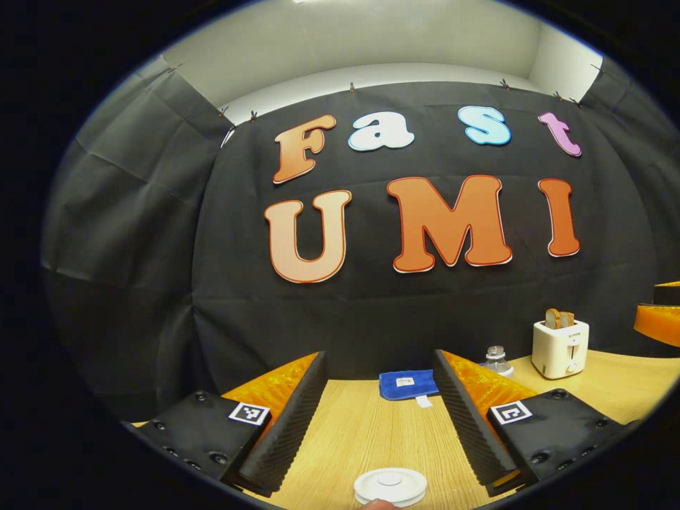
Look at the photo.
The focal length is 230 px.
the cream toaster at [560, 347] vs the folded blue towel at [409, 384] nearer	the cream toaster
camera range to pixel [418, 384]	49.2 cm
measured distance the folded blue towel at [409, 384] to the cream toaster at [560, 347]	42.3 cm
3D dist pixel [482, 210] to pixel [346, 358]	65.0 cm
distance from camera to pixel [482, 210]	53.5 cm
more distant of pixel [203, 210] / pixel [382, 426]	pixel [203, 210]
